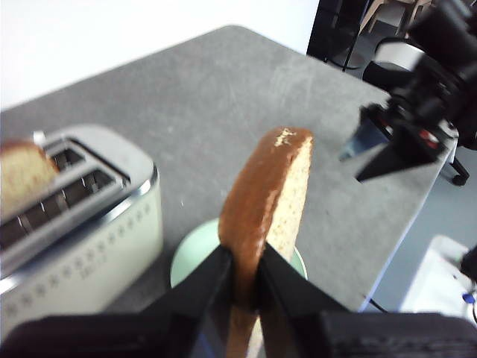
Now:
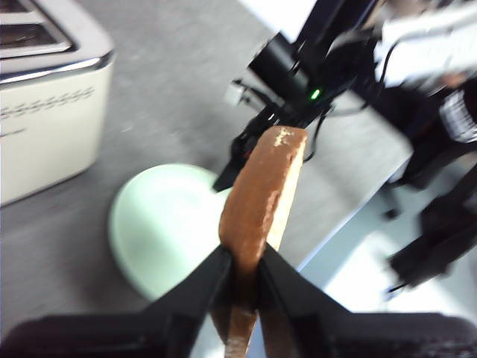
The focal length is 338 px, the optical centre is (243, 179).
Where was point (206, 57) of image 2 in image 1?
[230, 103]
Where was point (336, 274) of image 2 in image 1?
[407, 293]
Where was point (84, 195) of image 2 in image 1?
[163, 279]
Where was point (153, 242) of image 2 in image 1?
hidden
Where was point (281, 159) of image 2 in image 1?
moved
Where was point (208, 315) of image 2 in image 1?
on the gripper
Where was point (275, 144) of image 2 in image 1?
moved
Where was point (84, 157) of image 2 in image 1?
[155, 249]
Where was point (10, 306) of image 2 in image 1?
out of view
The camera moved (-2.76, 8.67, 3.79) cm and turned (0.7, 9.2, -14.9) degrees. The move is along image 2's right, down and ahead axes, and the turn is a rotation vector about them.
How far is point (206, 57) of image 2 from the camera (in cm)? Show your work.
Same point in image 1: (230, 103)
Lens distortion: small
With the camera's turn undone = (230, 103) rotated by (-0.7, -9.2, 14.9) degrees = (195, 98)
Shift in y = 98 - 57 = 41 px
Pixels from centre = 98 - 179 = -81 px
Depth = (focal length × move down - pixels from centre × move ahead) / shift = (338 × 8.67 - (-81) × 3.79) / 41 = (2930.46 - (-306.99)) / 41 = 3237.45 / 41 = 79.0 cm
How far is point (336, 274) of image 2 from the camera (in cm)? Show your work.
Same point in image 1: (407, 293)
Lens distortion: small
With the camera's turn undone = (407, 293) rotated by (-0.7, -9.2, 14.9) degrees = (313, 321)
Shift in y = 321 - 274 = 47 px
Pixels from centre = 321 - 179 = 142 px
Depth = (focal length × move down - pixels from centre × move ahead) / shift = (338 × 8.67 - 142 × 3.79) / 47 = (2930.46 - 538.18) / 47 = 2392.28 / 47 = 50.9 cm
